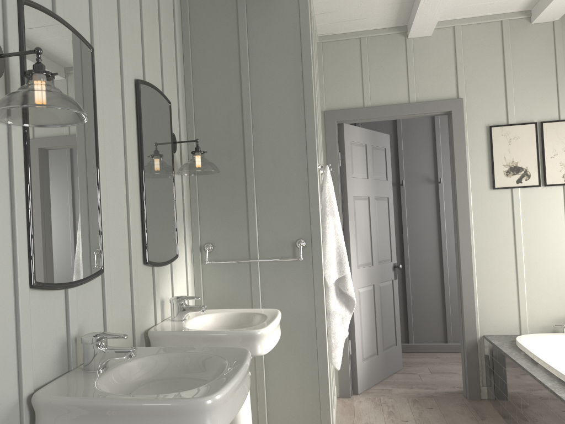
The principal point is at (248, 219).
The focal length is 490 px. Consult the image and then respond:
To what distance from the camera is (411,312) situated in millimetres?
4876

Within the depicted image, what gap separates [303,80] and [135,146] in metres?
1.13

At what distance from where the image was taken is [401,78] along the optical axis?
367 cm

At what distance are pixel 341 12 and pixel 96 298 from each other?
8.69 ft

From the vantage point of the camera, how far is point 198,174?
274 cm

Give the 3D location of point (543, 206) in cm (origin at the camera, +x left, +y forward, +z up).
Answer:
(-210, 347, 10)

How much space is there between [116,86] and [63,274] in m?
0.86

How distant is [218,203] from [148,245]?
76 centimetres

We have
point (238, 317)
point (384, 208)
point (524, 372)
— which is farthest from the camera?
point (384, 208)

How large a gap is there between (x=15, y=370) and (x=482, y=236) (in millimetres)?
3245

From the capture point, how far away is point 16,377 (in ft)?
4.31

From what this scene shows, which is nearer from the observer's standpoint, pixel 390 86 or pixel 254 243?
pixel 254 243

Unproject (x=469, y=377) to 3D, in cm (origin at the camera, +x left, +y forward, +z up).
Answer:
(-161, 354, -114)

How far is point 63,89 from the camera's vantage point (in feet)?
5.20

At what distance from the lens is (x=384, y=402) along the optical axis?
358cm

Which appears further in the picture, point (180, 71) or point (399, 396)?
point (399, 396)

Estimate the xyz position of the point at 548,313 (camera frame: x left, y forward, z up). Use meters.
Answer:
(-2.13, 3.46, -0.67)

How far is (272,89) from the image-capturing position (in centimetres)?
282

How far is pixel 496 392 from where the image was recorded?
130 inches

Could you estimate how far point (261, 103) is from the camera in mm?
2832

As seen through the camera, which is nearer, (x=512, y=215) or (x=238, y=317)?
(x=238, y=317)

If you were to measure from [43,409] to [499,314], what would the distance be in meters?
3.24

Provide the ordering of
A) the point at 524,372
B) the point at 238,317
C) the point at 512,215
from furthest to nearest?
the point at 512,215
the point at 524,372
the point at 238,317
